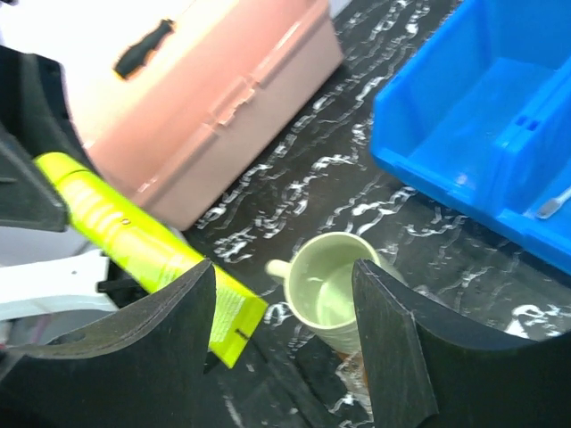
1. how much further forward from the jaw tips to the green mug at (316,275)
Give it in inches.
5.1
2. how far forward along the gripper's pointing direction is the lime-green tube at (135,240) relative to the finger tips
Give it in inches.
1.1
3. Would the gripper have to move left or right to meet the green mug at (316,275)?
right
